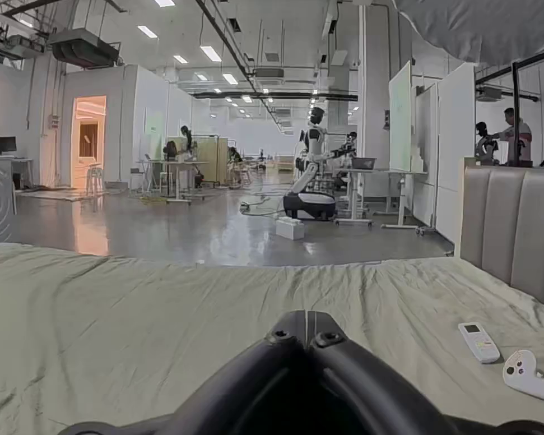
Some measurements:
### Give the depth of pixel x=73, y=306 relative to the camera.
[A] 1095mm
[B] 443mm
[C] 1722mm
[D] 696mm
D

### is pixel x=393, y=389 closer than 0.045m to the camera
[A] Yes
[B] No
B

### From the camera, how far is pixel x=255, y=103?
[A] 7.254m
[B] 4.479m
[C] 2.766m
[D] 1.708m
A

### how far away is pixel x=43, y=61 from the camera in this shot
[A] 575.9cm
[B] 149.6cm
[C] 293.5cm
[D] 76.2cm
A

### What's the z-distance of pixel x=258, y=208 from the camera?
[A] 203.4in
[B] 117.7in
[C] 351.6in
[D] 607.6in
A

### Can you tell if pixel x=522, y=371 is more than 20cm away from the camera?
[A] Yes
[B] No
A

